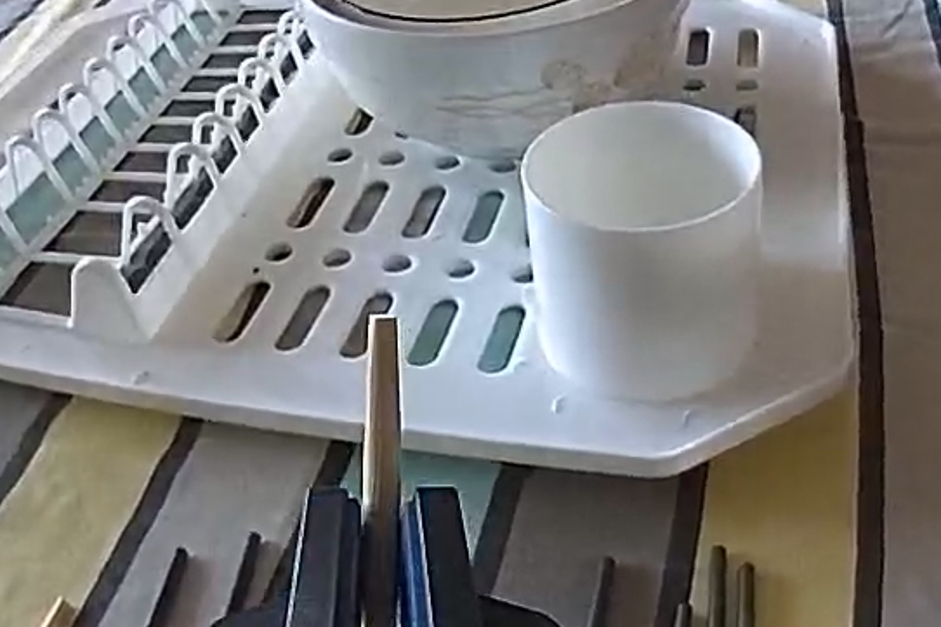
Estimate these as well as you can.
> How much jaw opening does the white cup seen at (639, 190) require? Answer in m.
About 0.061 meters.
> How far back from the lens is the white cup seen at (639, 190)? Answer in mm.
It's 304 millimeters away.
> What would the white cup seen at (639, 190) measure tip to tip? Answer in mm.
It's 88 millimeters long.
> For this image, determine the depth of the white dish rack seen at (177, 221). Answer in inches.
Roughly 16.1 inches from the viewpoint.
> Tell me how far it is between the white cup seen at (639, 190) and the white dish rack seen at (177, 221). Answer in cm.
Straight line: 18.5 centimeters.
